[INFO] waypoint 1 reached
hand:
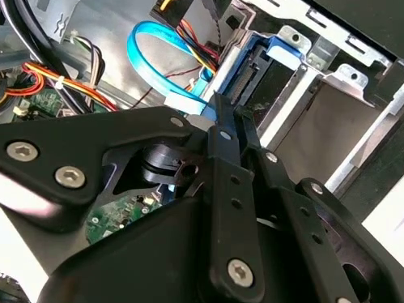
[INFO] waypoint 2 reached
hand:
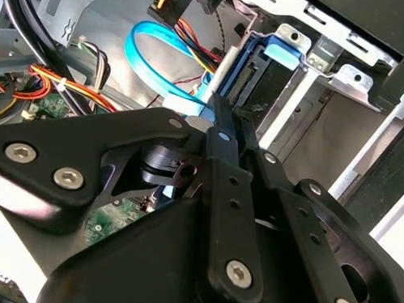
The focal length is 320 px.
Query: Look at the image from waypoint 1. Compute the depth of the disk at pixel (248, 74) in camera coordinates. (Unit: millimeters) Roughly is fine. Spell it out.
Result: One hundred sixty-eight millimetres.
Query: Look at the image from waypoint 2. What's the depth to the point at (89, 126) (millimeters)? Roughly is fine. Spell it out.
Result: Eighty-eight millimetres.
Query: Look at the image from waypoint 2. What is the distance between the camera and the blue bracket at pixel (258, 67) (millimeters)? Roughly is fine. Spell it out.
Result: One hundred fifty-eight millimetres.
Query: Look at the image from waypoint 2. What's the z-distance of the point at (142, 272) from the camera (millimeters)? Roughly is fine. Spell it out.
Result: Sixty-four millimetres.
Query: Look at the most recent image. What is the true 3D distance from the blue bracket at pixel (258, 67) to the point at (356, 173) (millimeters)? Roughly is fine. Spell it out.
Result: Seventy millimetres.
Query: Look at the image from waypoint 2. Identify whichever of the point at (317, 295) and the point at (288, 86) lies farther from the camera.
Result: The point at (288, 86).
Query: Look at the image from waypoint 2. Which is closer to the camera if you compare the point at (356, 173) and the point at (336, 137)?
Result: The point at (356, 173).
